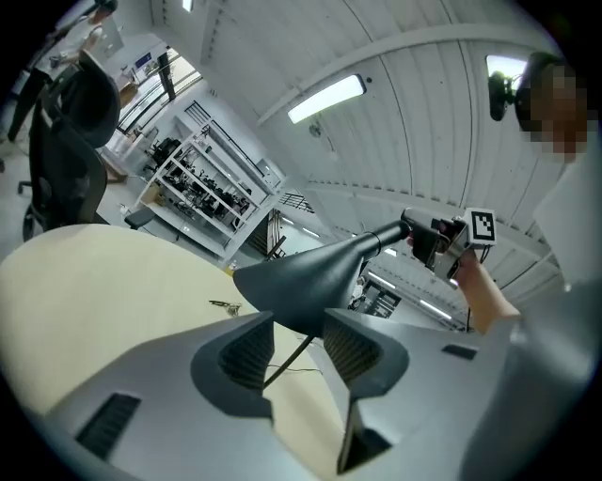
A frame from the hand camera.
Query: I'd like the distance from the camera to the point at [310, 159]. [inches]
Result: 113.8
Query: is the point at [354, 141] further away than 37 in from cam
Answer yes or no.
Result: Yes
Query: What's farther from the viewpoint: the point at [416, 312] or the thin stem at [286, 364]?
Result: point at [416, 312]
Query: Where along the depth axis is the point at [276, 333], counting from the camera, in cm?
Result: 61.2
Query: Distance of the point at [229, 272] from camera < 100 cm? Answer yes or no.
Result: No
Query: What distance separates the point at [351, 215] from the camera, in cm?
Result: 381.9
